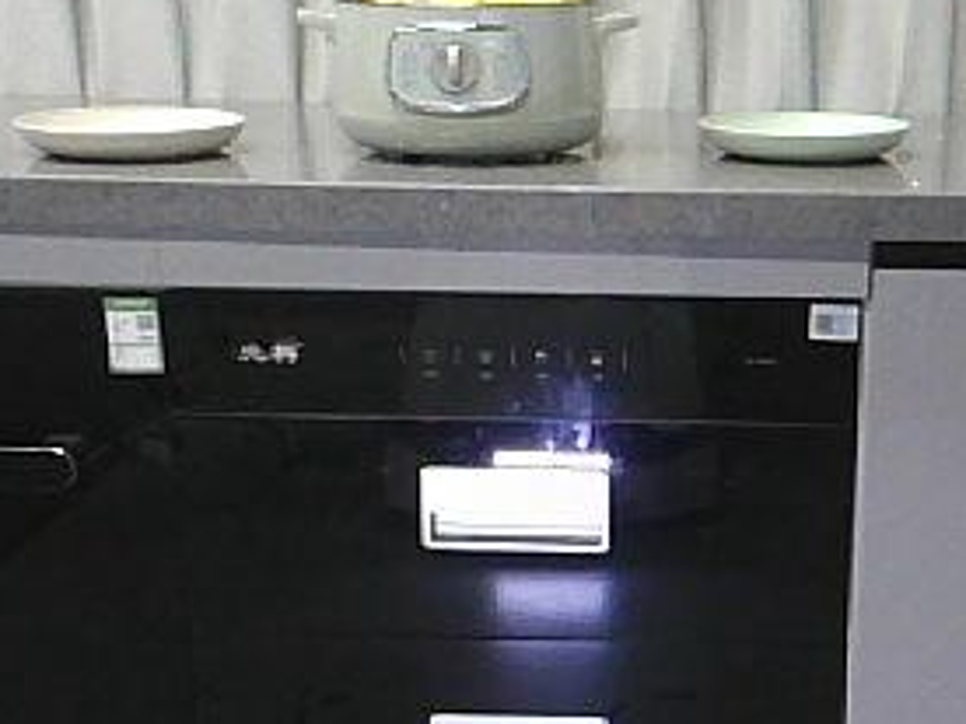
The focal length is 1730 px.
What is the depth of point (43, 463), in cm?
147.1
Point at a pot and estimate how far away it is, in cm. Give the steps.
Location: (428, 78)
Opposite edges: (329, 77), (598, 83)
Span in pixels = √((598 − 329)² + (83 − 77)²) = 269 px
Real span ≈ 23.6 cm
Distance = focal length × real span ÷ span in pixels = 1730 × 23.6 ÷ 269 = 151.8 cm
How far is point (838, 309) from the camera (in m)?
1.435
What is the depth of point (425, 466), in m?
1.490
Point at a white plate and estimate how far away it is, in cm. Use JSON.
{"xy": [85, 131], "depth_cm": 148.7}
